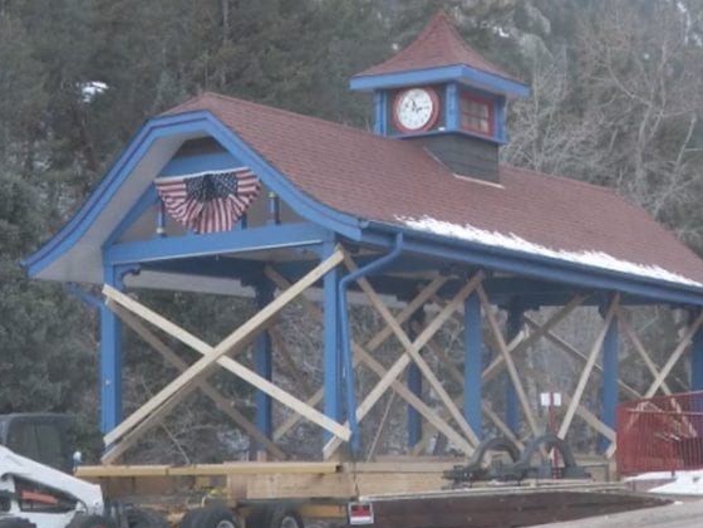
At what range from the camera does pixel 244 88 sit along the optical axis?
44.6 m

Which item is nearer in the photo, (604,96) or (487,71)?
(487,71)

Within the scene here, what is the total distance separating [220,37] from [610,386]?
68.6 feet

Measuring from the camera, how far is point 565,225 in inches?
1083

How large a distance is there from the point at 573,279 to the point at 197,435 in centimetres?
1497

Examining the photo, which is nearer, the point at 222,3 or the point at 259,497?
the point at 259,497

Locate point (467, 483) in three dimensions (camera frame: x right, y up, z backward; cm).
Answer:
(153, -289, -2215)

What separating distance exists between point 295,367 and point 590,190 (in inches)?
282

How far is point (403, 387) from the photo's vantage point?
24832 millimetres

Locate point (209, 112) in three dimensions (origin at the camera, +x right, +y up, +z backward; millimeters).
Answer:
(-1894, 2011, -22229)

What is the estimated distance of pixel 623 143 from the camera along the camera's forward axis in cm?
5656

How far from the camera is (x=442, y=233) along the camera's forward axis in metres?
22.7

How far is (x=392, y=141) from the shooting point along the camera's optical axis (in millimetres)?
26399

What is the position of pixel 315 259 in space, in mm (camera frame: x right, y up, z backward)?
(-559, 68, -26126)

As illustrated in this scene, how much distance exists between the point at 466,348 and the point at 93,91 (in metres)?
25.0

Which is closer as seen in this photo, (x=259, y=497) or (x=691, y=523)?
(x=691, y=523)

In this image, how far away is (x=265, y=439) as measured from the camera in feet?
86.4

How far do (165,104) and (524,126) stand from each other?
44.3ft

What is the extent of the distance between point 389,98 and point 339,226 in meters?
6.84

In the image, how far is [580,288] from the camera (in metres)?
27.6

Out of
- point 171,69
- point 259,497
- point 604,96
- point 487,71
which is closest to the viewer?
point 259,497

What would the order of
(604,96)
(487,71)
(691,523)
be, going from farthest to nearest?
(604,96) > (487,71) > (691,523)

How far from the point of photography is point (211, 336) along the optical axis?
3627 centimetres
